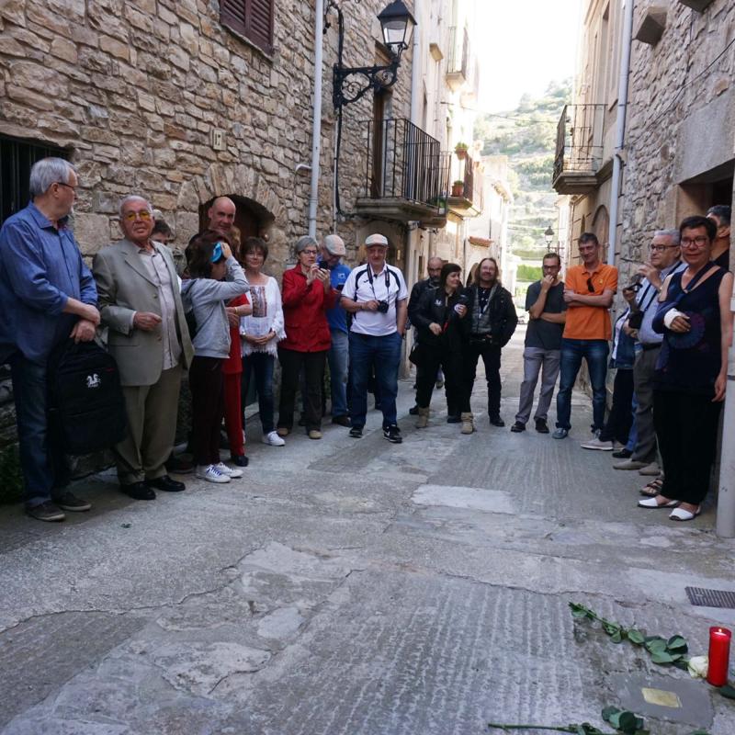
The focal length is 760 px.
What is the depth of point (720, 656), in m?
2.484
